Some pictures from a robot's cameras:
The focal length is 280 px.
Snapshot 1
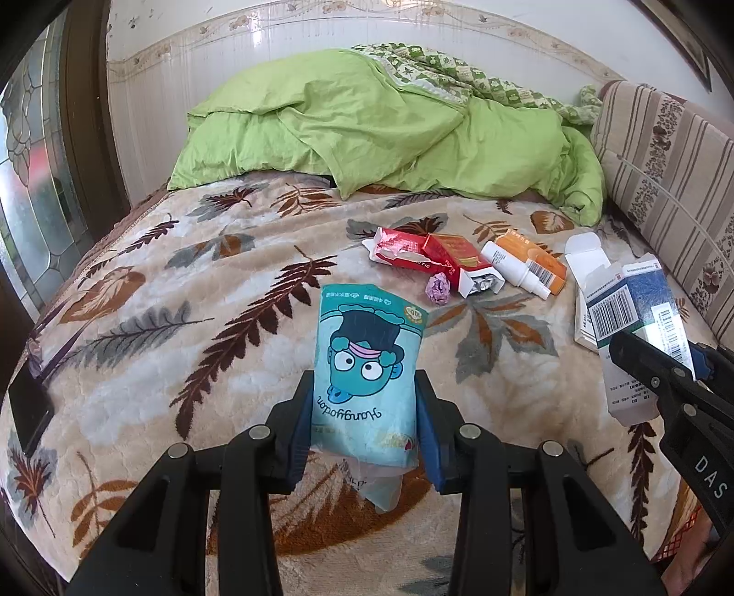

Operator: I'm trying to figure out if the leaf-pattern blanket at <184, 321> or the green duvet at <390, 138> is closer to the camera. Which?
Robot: The leaf-pattern blanket, by the look of it.
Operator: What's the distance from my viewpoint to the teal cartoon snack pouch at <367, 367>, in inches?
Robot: The teal cartoon snack pouch at <367, 367> sits about 4.0 inches away.
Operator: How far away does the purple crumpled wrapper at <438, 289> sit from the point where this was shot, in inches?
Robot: 10.3 inches or so.
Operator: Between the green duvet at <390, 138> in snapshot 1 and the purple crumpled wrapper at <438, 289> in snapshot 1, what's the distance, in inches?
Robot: I get 13.7 inches.
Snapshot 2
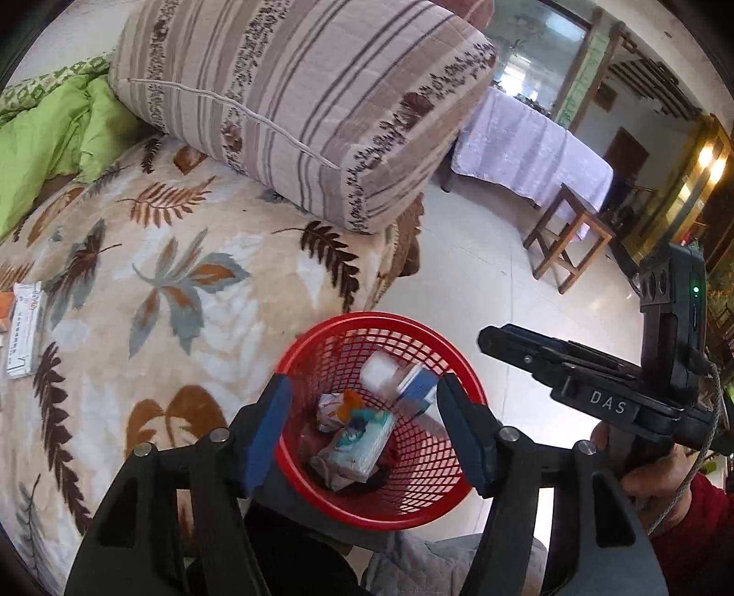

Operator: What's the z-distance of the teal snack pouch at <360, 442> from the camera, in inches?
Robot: I'd say 11.3 inches.
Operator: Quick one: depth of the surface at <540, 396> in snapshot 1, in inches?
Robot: 7.3 inches from the camera.
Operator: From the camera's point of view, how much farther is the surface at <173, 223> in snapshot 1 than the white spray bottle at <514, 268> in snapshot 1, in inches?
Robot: Looks like 5.1 inches.
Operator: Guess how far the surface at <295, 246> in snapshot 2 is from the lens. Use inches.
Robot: Roughly 13.0 inches from the viewpoint.
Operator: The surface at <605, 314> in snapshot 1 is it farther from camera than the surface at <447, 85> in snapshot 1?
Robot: No.
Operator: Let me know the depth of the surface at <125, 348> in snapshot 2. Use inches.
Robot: Its depth is about 7.5 inches.
